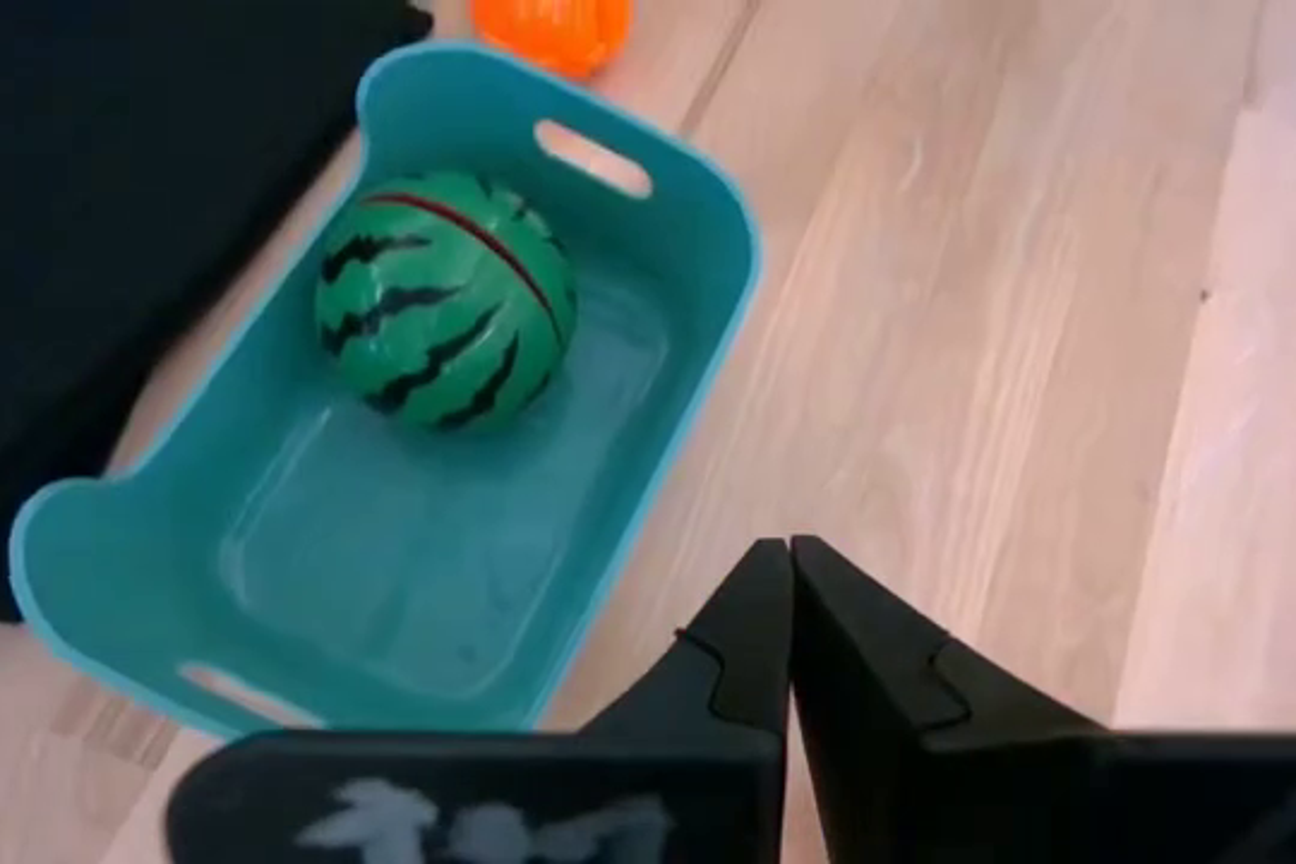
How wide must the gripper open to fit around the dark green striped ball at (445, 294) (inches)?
2.2in

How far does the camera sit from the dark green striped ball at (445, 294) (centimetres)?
16.2cm

